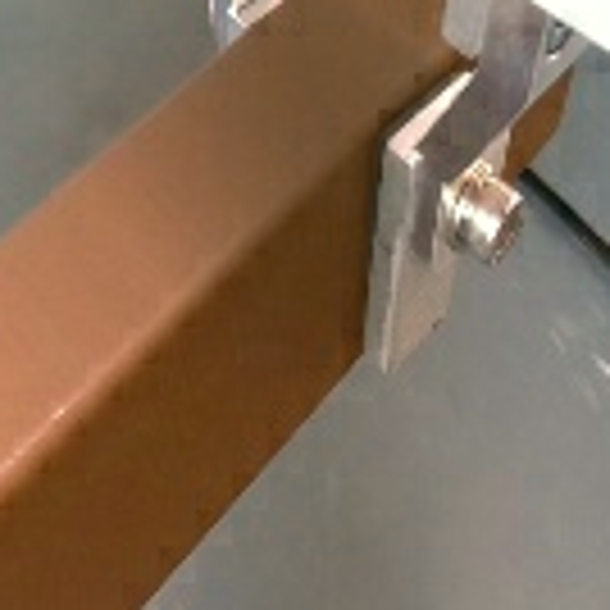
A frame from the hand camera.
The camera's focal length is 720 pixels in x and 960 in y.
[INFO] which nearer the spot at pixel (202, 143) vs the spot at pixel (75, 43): the spot at pixel (202, 143)
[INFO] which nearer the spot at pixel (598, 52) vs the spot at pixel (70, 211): the spot at pixel (70, 211)
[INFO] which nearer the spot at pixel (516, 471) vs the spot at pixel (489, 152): the spot at pixel (489, 152)
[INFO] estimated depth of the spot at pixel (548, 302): 36 centimeters
